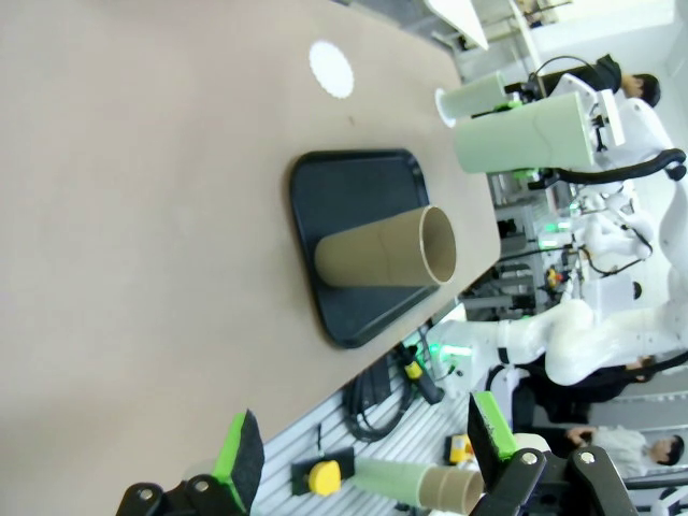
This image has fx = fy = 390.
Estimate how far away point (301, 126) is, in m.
0.495
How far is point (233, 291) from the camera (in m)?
0.395
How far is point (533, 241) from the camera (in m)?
2.225
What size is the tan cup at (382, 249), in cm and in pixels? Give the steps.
Real span ~ 16.7 cm
Endpoints: (315, 256), (454, 243)
Span in pixels = sqrt((454 - 315)**2 + (256 - 243)**2) = 140 px
